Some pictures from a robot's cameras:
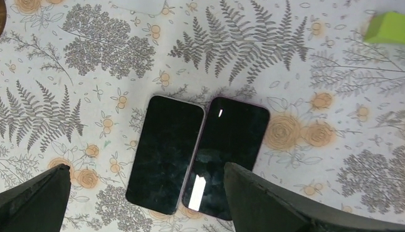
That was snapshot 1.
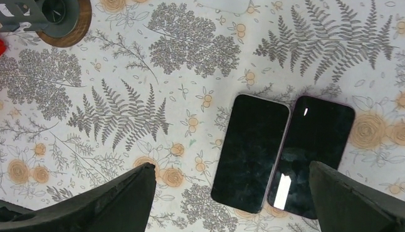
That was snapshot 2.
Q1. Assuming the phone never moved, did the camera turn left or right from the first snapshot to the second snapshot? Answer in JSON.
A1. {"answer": "left"}

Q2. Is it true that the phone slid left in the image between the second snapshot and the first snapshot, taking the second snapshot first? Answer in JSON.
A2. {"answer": "yes"}

